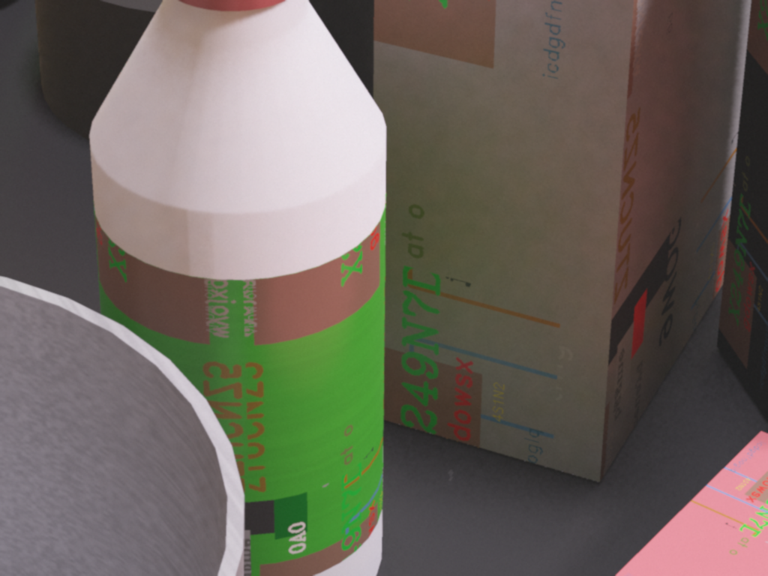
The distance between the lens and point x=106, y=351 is 519 mm.
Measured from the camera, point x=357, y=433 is 566 mm away.
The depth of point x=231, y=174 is 517 mm.
